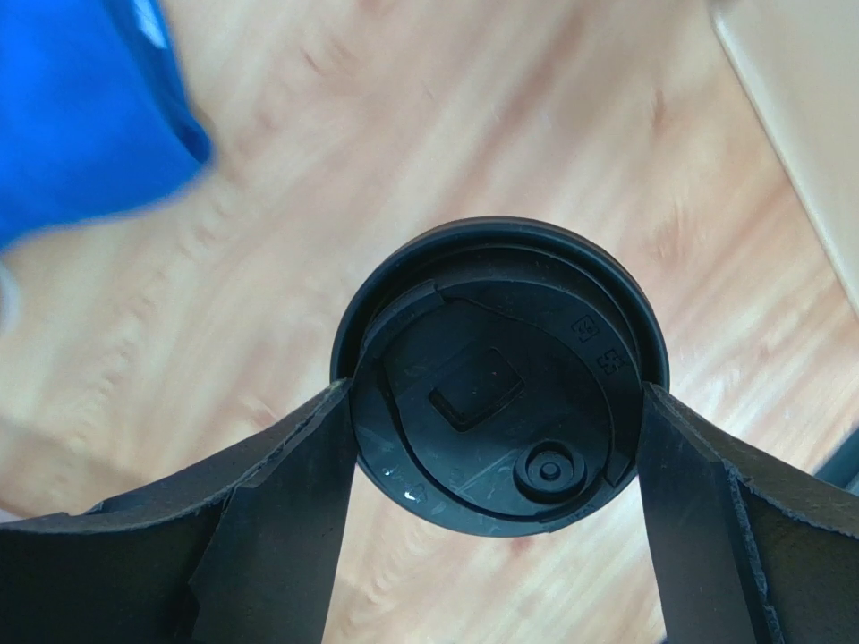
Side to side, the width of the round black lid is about 0.078m.
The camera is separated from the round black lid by 0.134m.
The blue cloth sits 0.285m from the camera.
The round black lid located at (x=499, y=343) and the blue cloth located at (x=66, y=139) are 0.280m apart.
